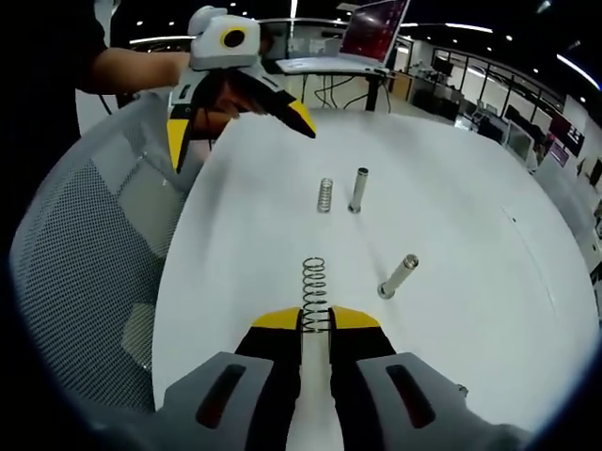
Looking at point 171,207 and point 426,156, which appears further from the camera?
point 426,156

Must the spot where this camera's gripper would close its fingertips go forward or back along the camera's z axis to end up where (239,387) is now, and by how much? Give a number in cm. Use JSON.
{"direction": "back", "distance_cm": 8.3}

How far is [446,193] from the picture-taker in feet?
0.921

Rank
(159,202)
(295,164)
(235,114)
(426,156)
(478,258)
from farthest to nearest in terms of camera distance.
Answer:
(426,156)
(295,164)
(235,114)
(159,202)
(478,258)

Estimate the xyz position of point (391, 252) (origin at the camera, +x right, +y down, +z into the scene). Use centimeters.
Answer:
(9.0, 3.2, 20.2)

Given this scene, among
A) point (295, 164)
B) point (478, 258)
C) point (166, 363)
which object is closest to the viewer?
point (166, 363)

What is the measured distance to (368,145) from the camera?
37.2 centimetres

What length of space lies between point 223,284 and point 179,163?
0.117 metres

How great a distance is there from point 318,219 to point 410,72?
572.5cm

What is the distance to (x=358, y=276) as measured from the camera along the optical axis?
184 mm

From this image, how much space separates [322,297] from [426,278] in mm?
114

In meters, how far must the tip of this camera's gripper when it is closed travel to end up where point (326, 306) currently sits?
0.041

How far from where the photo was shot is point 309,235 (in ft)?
0.707

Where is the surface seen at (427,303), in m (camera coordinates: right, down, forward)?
(0.117, 0.081, 0.160)

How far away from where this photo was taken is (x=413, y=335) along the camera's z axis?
141mm

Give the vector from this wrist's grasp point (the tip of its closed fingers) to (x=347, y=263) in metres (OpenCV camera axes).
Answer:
(0.035, -0.021, 0.068)

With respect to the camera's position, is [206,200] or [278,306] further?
[206,200]

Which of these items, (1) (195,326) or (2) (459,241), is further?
(2) (459,241)

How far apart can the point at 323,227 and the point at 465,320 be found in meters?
0.195

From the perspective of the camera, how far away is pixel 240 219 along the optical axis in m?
0.228

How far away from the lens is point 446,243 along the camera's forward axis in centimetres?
21.0

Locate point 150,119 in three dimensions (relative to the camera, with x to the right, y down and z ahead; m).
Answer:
(-0.245, -0.160, 0.206)

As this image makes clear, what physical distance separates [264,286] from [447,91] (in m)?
5.624

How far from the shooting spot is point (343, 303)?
0.543ft

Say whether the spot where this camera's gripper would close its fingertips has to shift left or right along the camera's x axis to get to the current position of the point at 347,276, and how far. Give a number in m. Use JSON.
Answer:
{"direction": "right", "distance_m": 0.033}

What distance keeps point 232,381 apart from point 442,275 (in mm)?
219

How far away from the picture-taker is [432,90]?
130.36 inches
